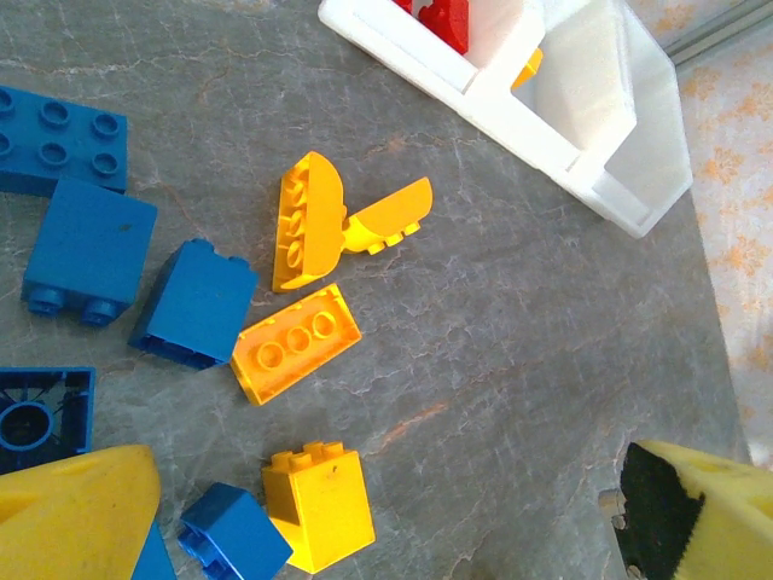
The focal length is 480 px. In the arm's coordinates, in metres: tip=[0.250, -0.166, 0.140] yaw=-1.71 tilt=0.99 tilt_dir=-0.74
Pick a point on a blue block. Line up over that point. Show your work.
Blue block: at (230, 538)
Going straight down, the gripper lands at: (178, 454)
Error right in the picture ≈ 0.012 m
Error up in the picture ≈ -0.028 m
Picture right, in the arm's axes = (cos(yaw), sin(yaw)) = (cos(-1.71), sin(-1.71)) = (-0.139, -0.990)
Picture up, in the arm's axes = (-sin(yaw), cos(yaw)) = (0.990, -0.139)
Move = error right × picture right + error up × picture up = 0.012 × (-0.139, -0.990) + (-0.028) × (0.990, -0.139) = (-0.029, -0.008) m
Target = tip + move = (0.250, -0.166) + (-0.029, -0.008) = (0.221, -0.174) m
Distance to move = √((-0.029)² + (-0.008)²) = 0.030 m
Lined up to begin with (within 0.02 m)? 0.030 ≥ 0.02, so no
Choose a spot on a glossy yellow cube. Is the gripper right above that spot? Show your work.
Glossy yellow cube: at (317, 505)
Going straight down, the gripper lands at: (178, 454)
Error right in the picture ≈ 0.046 m
Error up in the picture ≈ -0.019 m
Picture right, in the arm's axes = (cos(yaw), sin(yaw)) = (cos(-1.71), sin(-1.71)) = (-0.139, -0.990)
Picture up, in the arm's axes = (-sin(yaw), cos(yaw)) = (0.990, -0.139)
Move = error right × picture right + error up × picture up = 0.046 × (-0.139, -0.990) + (-0.019) × (0.990, -0.139) = (-0.025, -0.043) m
Target = tip + move = (0.250, -0.166) + (-0.025, -0.043) = (0.225, -0.209) m
Distance to move = √((-0.025)² + (-0.043)²) = 0.050 m
Lined up (within 0.02 m)? 0.050 ≥ 0.02, so no
